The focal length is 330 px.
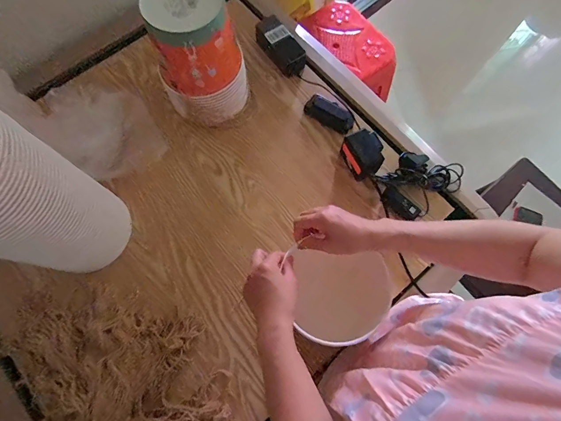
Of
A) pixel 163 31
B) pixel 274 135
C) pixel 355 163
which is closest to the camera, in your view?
pixel 163 31

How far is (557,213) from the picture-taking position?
0.99 m

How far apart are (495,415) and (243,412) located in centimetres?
41.9

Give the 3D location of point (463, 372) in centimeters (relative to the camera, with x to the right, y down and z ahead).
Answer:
(15.8, 14.0, 28.8)

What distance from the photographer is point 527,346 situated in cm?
26.5

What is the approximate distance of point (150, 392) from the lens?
53.1cm

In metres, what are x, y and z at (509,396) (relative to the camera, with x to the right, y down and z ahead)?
(0.170, 0.138, 0.247)

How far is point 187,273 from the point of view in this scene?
0.62 meters

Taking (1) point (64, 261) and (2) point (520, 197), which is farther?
(2) point (520, 197)

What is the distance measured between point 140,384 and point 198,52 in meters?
0.54

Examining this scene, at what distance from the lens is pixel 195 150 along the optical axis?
2.237 ft

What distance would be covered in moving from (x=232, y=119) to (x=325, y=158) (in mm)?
214

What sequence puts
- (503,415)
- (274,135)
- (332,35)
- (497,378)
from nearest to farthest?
(503,415), (497,378), (274,135), (332,35)

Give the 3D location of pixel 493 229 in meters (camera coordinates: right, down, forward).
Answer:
(0.266, 0.024, 0.416)

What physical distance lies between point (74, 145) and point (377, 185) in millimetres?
576

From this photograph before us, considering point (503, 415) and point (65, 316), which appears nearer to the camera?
point (503, 415)

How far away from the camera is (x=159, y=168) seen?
660 mm

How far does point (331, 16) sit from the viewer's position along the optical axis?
1.01 metres

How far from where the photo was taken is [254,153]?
0.70 metres

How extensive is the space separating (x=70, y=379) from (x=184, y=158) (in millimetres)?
419

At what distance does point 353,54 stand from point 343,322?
778 mm

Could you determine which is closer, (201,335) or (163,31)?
(163,31)

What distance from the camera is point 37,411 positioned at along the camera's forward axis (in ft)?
1.73
